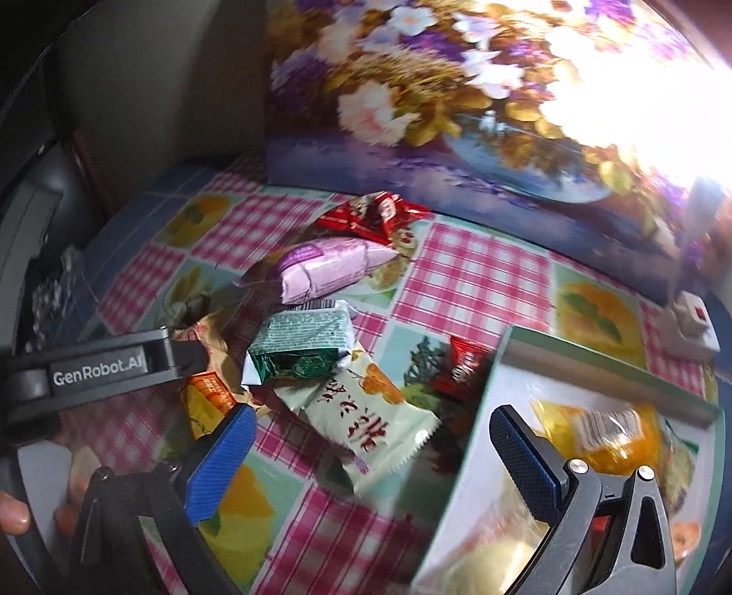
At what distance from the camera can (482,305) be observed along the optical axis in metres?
0.209

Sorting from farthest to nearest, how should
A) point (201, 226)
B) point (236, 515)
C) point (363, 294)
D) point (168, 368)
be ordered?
point (201, 226) > point (363, 294) > point (236, 515) > point (168, 368)

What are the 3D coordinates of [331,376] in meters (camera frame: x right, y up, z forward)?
(-0.024, -0.033, 0.169)

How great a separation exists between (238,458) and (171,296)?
0.235 m

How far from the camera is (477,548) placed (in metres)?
0.115

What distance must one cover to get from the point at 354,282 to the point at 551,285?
175mm

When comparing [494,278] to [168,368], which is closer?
[168,368]

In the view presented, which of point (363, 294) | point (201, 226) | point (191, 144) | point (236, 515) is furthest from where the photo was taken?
point (191, 144)

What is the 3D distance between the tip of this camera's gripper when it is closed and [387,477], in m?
0.059

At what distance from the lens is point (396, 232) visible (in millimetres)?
259

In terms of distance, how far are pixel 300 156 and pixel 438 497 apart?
364mm

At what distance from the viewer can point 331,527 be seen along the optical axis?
0.433 feet

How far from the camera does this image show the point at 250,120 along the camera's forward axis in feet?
1.247

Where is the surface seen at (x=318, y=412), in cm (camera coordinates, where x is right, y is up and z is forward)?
(-3.0, -5.2, 15.6)

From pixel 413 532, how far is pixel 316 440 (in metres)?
0.083

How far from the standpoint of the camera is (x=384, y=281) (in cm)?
22.6

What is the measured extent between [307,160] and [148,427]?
1.073ft

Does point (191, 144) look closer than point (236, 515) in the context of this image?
No

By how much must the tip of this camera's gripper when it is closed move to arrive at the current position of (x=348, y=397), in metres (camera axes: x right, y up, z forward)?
(-0.014, -0.007, 0.029)

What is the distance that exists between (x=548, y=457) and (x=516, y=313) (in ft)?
0.515

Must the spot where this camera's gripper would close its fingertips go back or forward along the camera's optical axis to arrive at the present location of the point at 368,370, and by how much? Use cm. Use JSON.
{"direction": "forward", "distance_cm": 3.8}

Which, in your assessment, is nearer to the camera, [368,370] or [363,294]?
[368,370]

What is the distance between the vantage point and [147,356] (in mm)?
71

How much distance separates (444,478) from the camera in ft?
0.474

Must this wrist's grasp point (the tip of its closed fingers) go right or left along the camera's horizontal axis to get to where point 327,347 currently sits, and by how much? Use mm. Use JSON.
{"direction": "left", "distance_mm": 25}

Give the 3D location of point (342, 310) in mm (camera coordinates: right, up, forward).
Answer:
(-18, 7, 181)

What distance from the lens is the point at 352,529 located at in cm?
13.1
